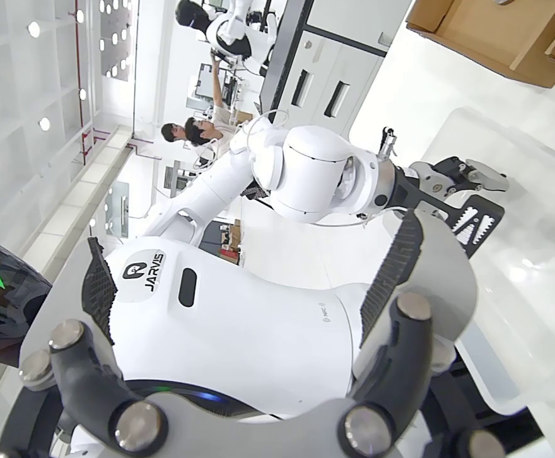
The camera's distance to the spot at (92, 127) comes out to 536.7 cm.
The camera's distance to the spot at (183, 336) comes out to 37.9 cm.
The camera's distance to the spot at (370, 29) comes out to 92.0 cm.
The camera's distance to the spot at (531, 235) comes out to 36.8 cm.
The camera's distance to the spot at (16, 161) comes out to 383.5 cm.
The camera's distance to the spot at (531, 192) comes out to 37.5 cm.
